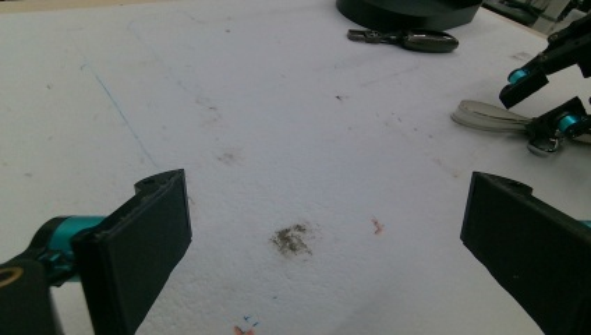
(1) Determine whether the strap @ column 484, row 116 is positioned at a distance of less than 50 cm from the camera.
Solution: Yes
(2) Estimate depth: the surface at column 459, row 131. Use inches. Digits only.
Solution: 10.9
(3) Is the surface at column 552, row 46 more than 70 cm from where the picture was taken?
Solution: No
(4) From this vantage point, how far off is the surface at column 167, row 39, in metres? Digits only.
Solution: 0.303
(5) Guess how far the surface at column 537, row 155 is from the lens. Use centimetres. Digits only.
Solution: 27.3
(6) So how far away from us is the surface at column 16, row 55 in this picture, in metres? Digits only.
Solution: 0.242
